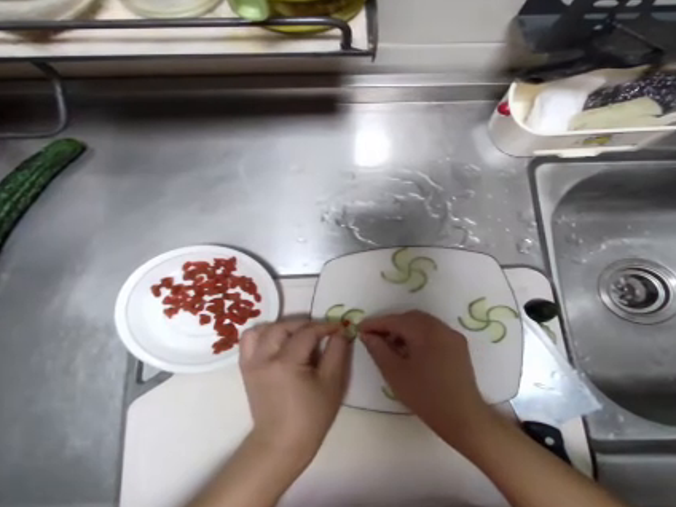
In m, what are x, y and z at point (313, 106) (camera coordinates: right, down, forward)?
(-0.027, -0.219, 0.539)

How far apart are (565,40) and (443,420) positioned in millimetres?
375

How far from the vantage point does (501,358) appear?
46.2 cm

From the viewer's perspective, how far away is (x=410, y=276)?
0.481 meters

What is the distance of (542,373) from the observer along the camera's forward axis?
47.9cm

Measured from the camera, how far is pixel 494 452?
0.356 meters

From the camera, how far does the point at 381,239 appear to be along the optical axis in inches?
20.08

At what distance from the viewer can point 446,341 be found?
39.2 centimetres

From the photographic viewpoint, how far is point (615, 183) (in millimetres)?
663

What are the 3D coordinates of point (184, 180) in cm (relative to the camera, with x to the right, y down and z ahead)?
(-16.4, -10.5, 53.3)

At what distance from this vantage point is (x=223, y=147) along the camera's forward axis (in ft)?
1.770

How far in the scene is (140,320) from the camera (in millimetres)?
488

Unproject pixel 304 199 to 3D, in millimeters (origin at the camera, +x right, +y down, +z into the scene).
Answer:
(-34, -77, 520)
